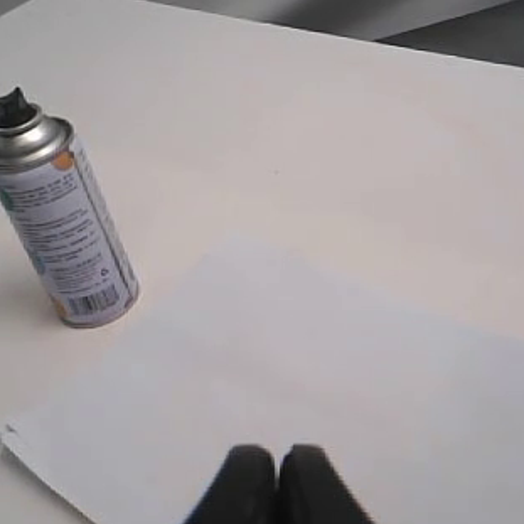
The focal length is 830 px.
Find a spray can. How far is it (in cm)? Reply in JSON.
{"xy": [36, 164], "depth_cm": 48.2}
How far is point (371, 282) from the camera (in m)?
0.552
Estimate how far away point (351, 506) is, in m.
0.097
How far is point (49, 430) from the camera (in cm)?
51.1
